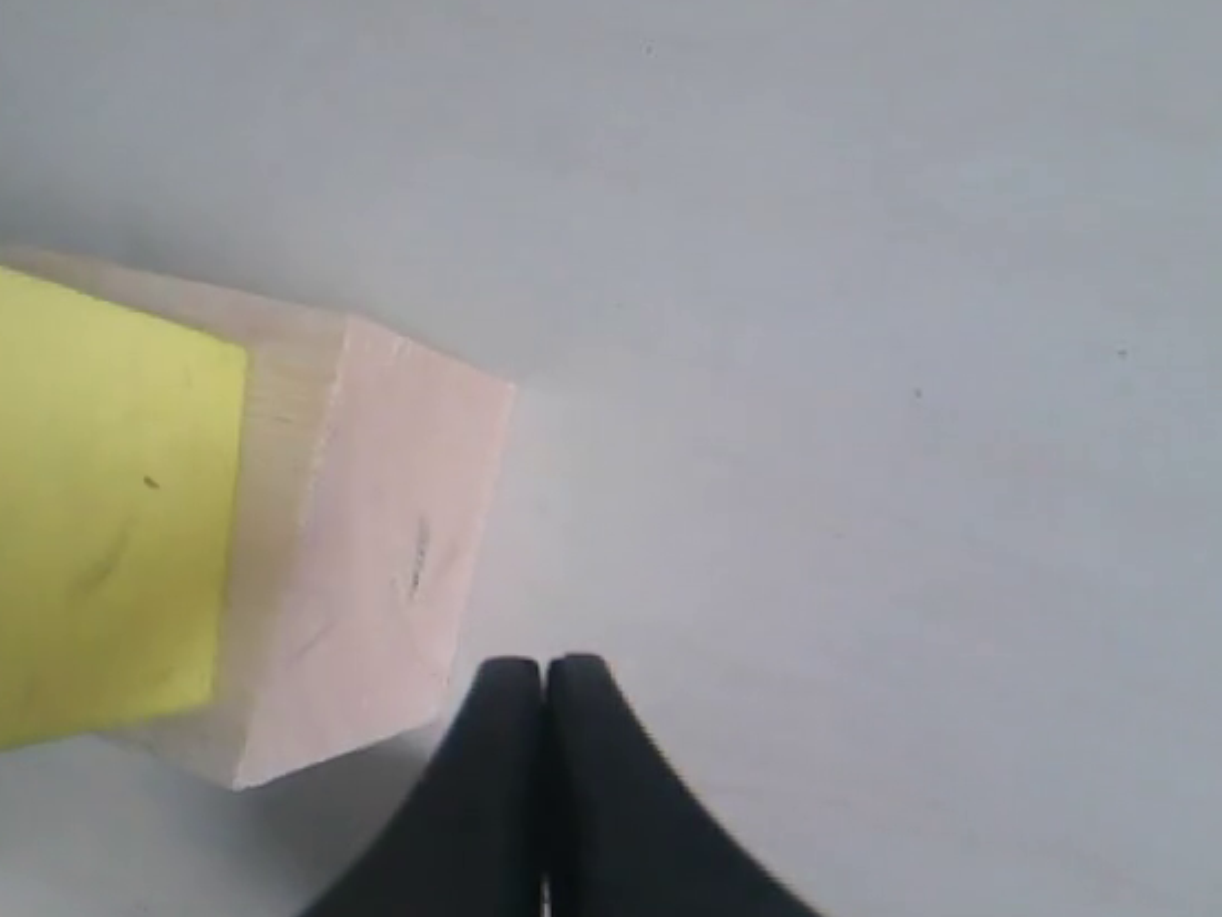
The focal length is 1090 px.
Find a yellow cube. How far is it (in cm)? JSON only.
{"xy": [34, 435], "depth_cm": 13.7}
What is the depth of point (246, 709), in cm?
18.0
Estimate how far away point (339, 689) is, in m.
0.206
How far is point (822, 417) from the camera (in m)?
0.229
